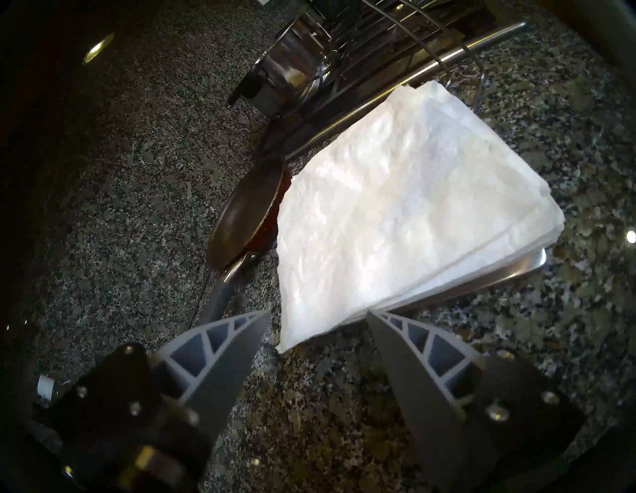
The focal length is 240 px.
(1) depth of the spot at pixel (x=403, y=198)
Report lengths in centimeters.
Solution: I'd say 14.2cm.
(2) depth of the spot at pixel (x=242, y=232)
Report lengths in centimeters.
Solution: I'd say 39.3cm.
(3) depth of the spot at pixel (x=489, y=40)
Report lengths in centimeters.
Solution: I'd say 19.5cm.
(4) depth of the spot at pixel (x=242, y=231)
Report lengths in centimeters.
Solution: I'd say 39.5cm.
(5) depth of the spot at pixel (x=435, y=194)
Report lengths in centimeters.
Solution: I'd say 12.7cm.
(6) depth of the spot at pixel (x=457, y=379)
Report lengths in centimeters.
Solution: I'd say 6.6cm.
